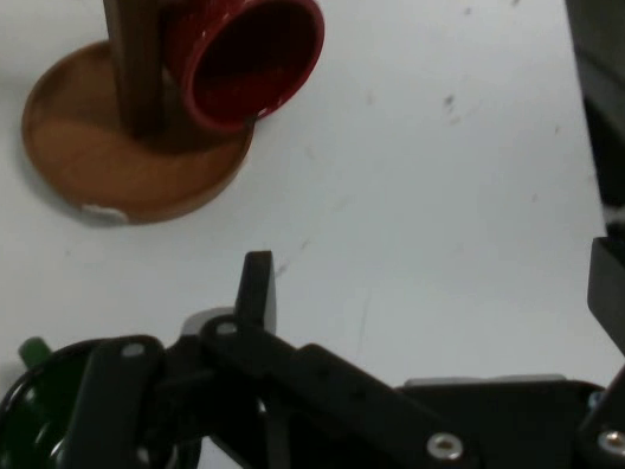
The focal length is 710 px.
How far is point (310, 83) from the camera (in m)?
0.537
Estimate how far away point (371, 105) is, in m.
0.533
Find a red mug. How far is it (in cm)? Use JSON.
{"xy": [242, 43], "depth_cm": 48.1}
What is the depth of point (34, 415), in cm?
32.8
